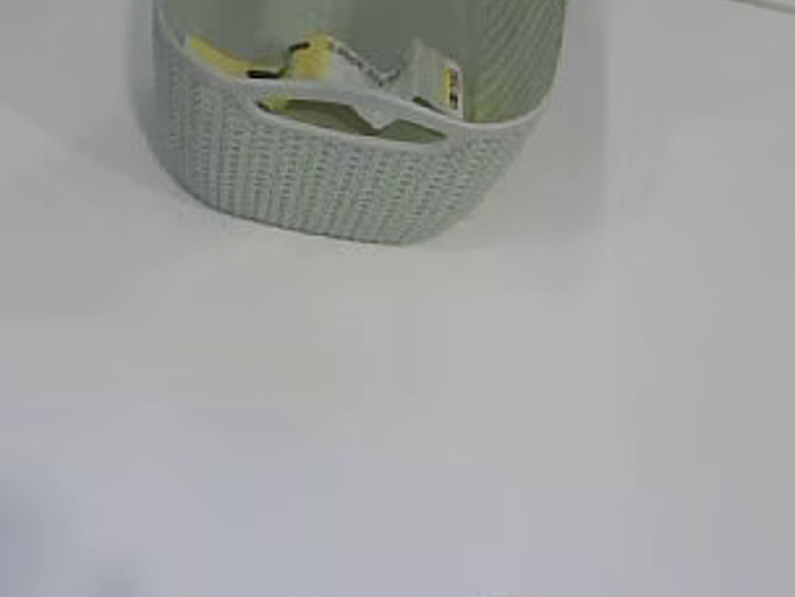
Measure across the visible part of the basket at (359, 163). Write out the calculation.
Real size: about 16.1 cm
Edge pixels: (149, 15), (562, 22)
Size in the image = sqrt((562 - 149)^2 + (22 - 15)^2) = 413 px
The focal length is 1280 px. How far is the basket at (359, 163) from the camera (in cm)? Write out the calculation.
Distance = focal length * real size / size in the image = 1280 * 16.1 / 413 = 49.9 cm
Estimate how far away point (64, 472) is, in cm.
45.0
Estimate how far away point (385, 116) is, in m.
0.47
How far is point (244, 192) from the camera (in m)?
0.50
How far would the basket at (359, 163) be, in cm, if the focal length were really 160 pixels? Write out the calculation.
Distance = focal length * real size / size in the image = 160 * 16.1 / 413 = 6.2 cm
